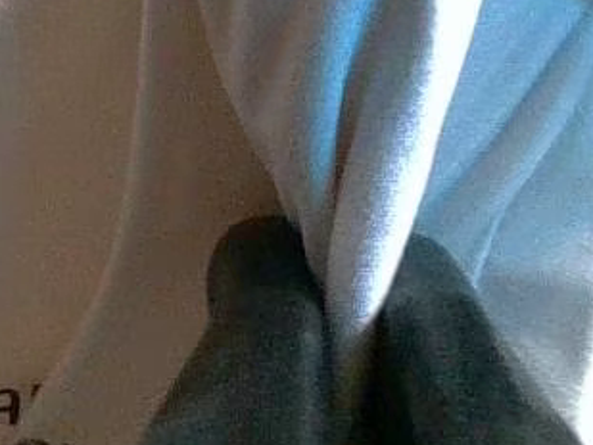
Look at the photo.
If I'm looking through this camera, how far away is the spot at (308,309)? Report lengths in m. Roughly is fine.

It's roughly 0.07 m from the lens.

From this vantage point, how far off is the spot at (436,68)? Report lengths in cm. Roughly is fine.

Estimated at 7 cm.

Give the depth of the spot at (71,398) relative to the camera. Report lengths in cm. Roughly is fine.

Looks like 12 cm.

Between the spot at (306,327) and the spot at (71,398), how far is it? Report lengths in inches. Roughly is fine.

~3 in

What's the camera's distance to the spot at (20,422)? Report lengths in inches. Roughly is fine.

Around 5 in.

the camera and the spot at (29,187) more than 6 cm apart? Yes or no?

yes

